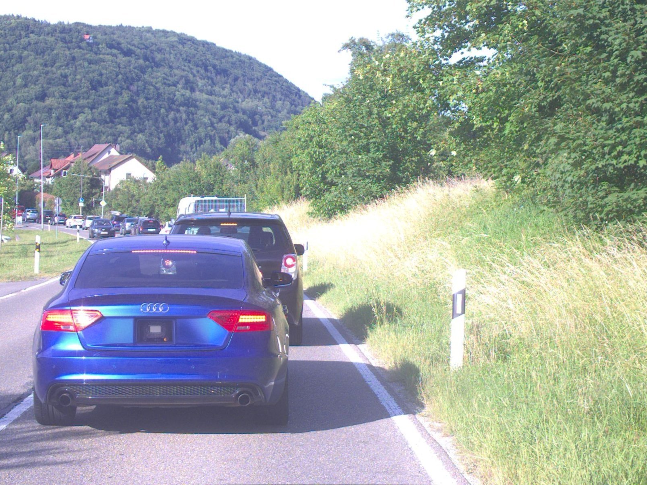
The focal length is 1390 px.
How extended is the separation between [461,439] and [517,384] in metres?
1.80

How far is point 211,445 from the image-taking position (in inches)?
368

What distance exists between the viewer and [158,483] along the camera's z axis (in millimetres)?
8011

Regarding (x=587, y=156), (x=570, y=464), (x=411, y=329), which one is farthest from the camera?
(x=587, y=156)

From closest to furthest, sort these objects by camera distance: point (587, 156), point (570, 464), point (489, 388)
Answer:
1. point (570, 464)
2. point (489, 388)
3. point (587, 156)

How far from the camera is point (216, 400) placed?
907 centimetres

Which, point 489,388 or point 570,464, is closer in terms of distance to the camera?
point 570,464

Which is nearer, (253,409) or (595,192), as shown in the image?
(253,409)

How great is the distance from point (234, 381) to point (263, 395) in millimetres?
274

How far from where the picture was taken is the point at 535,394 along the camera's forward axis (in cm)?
1072

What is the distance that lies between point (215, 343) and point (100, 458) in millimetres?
1052

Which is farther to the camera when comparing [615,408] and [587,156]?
[587,156]

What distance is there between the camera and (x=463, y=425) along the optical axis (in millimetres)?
10047

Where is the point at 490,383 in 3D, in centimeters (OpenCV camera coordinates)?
(139, 117, 1158)

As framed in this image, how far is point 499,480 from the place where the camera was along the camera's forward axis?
8.04m

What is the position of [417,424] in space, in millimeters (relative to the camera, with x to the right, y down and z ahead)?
(712, 1364, 10475)

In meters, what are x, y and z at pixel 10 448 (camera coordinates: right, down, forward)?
(-2.07, 1.35, 9.12)

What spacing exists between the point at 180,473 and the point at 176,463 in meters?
0.43

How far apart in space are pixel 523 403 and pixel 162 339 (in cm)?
292

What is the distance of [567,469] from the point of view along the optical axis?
7.67 metres

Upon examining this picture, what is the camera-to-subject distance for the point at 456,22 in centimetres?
2995

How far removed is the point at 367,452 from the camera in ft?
29.8

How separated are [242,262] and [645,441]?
9.42 feet
